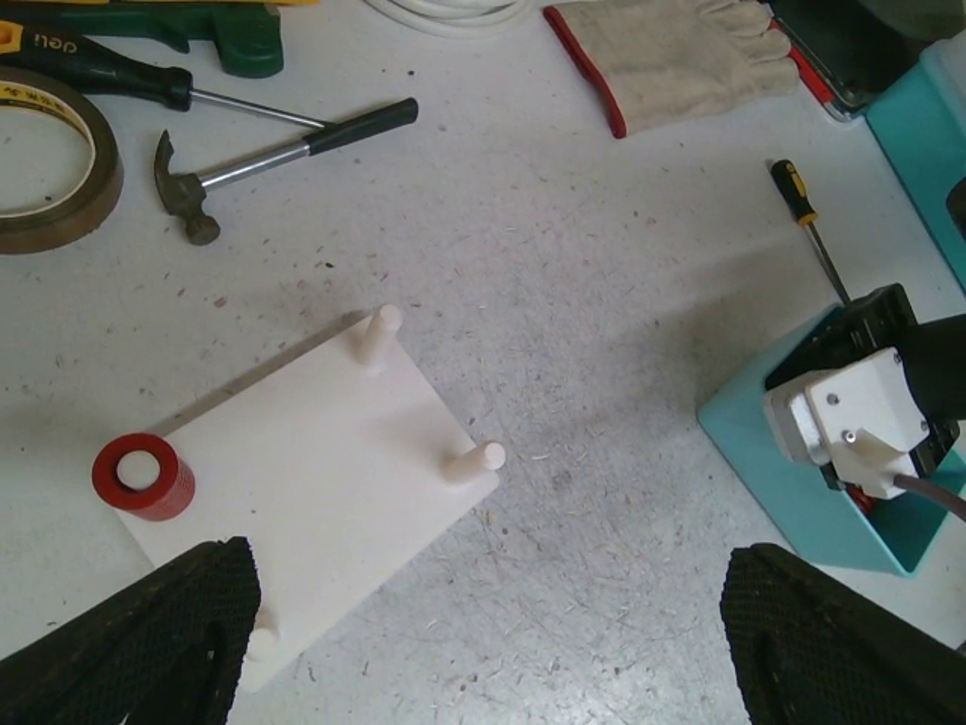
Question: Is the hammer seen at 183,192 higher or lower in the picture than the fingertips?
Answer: Higher.

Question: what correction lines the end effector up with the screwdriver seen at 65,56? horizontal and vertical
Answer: 22.8 centimetres left / 8.8 centimetres up.

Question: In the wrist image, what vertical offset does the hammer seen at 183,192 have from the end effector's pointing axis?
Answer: 2.2 centimetres up.

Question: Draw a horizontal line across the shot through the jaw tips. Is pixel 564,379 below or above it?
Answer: Above.

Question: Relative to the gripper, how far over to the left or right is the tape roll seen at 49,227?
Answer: 22.0 centimetres left.

